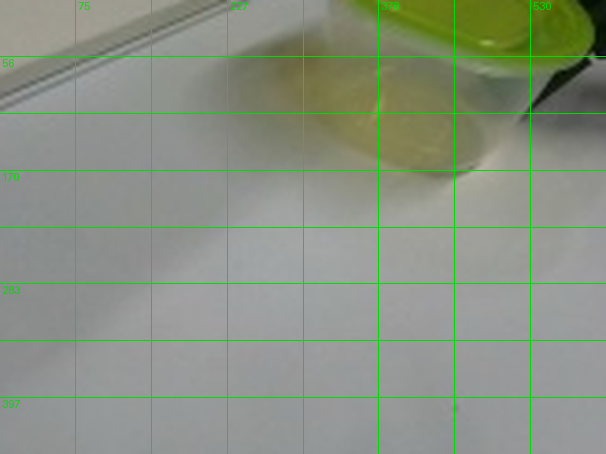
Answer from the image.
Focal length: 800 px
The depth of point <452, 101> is 28.9 cm.
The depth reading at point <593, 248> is 30.0 cm.
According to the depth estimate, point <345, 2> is 28.4 cm from the camera.
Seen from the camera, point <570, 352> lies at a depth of 25.4 cm.
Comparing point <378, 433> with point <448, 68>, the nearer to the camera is point <378, 433>.
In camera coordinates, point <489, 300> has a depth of 26.3 cm.
